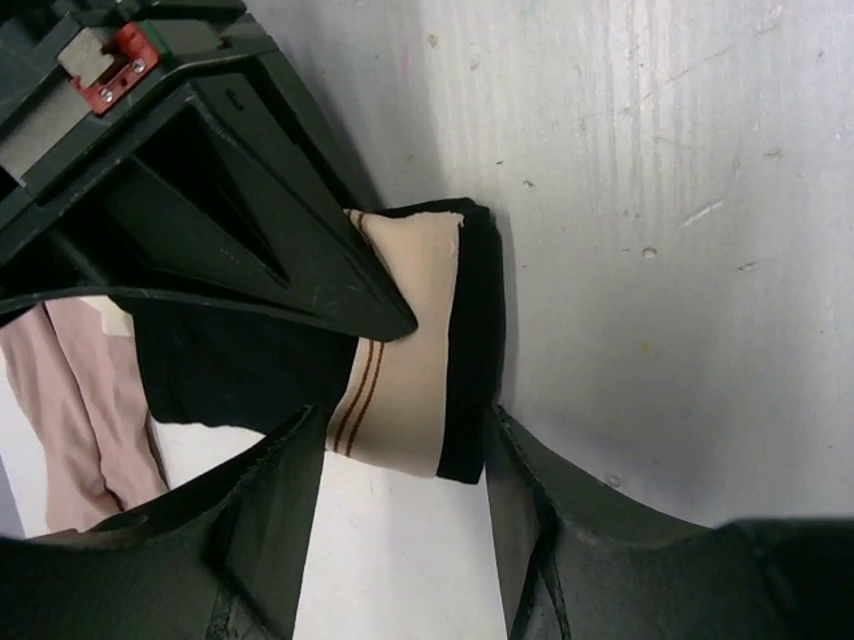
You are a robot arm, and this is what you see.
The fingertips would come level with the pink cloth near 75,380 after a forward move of 11 cm.
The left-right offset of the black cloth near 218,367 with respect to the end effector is 8 cm to the left.
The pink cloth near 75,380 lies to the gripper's left.
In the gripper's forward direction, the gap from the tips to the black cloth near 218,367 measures 5 cm.
